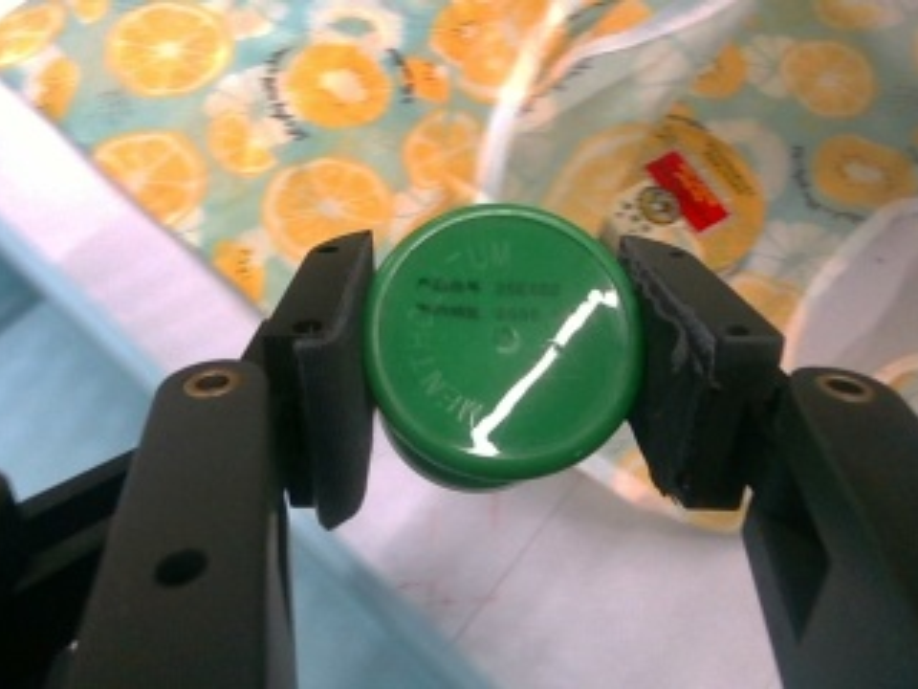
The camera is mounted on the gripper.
Of the red label and the green cap, the shallower in depth is the green cap.
